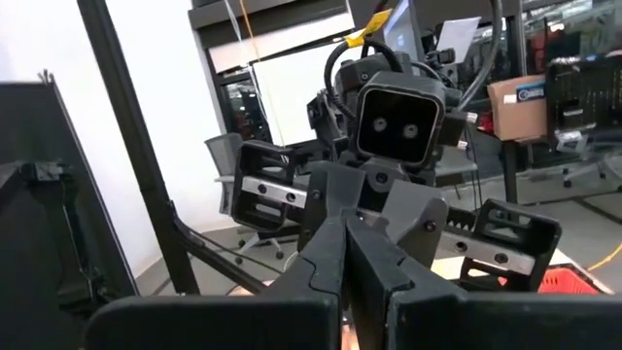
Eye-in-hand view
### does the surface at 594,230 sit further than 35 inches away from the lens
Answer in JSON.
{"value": true}

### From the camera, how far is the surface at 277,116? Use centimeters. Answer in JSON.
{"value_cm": 310.4}

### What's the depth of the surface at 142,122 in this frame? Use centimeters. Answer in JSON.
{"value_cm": 56.7}

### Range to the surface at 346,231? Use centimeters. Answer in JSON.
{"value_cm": 9.0}

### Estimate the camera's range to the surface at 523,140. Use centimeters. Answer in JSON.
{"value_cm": 198.9}

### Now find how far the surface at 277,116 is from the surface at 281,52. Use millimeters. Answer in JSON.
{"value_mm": 728}

